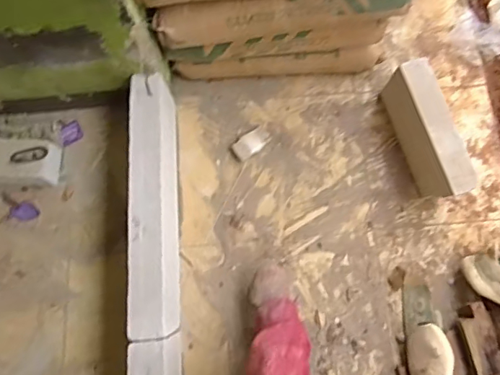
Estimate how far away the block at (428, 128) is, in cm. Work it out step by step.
Endpoints: (400, 65), (454, 196)
Physical span ~ 37.1 cm
Apparent span = sqrt((454 - 400)**2 + (196 - 65)**2) = 142 px
Focal length ~ 480 px
Depth = focal length * physical span / apparent span = 480 * 37.1 / 142 = 125.4 cm
